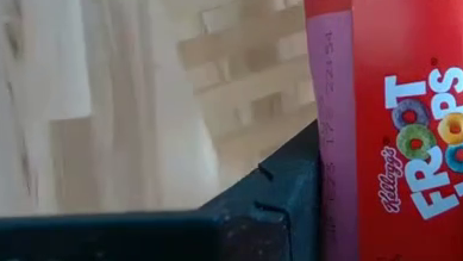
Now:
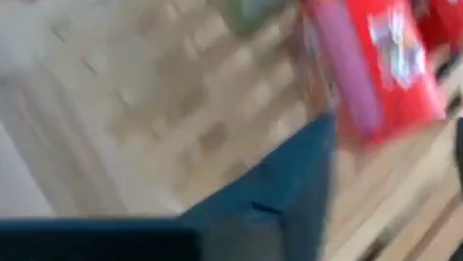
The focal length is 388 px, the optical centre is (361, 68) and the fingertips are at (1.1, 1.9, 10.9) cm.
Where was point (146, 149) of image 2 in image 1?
[206, 87]
